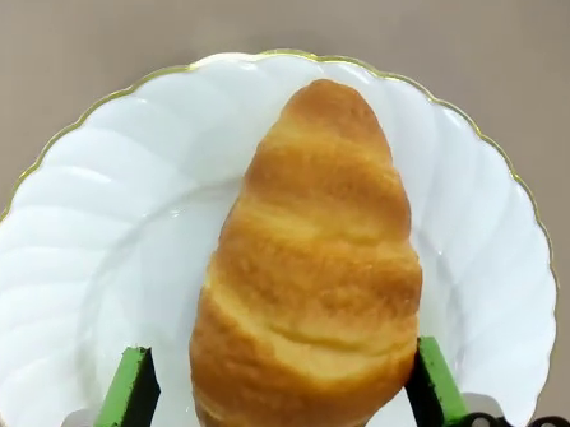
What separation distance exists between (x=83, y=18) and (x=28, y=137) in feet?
0.152

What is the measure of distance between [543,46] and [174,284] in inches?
6.55

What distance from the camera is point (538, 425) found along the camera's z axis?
87 mm

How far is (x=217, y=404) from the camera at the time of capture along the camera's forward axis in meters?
0.120

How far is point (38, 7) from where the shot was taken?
13.6 cm

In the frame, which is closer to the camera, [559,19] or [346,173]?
[346,173]

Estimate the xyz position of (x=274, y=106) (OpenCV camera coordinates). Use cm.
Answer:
(-0.3, -3.3, 13.8)

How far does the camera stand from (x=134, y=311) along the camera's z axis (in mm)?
152

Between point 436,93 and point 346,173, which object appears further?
point 436,93

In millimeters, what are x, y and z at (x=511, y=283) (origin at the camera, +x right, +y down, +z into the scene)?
(83, 25, 152)

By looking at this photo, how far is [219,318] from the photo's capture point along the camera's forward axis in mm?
114

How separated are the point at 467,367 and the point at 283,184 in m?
0.107

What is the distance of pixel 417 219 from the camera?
5.86 inches

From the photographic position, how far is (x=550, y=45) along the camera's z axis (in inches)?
5.99

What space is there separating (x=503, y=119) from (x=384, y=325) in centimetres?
9.5

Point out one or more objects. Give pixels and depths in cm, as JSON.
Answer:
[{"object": "plate", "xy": [78, 205], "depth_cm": 13.8}]

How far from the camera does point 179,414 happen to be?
6.27 inches

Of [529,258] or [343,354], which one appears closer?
[343,354]
